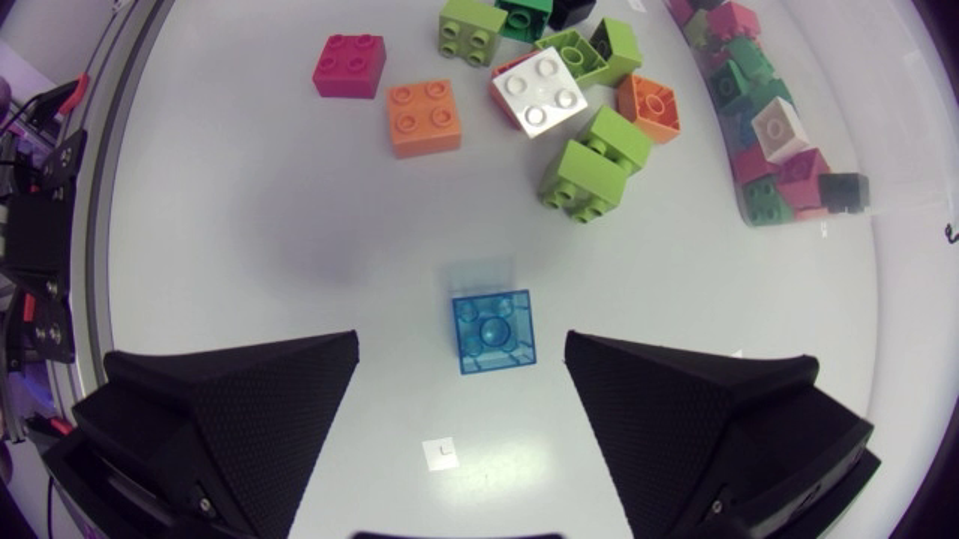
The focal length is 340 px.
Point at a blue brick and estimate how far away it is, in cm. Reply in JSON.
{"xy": [495, 315], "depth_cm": 13.6}
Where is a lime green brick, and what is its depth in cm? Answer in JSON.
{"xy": [610, 135], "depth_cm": 14.1}
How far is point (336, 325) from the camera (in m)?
0.15
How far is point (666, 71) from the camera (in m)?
0.19
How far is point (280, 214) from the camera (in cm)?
15.4
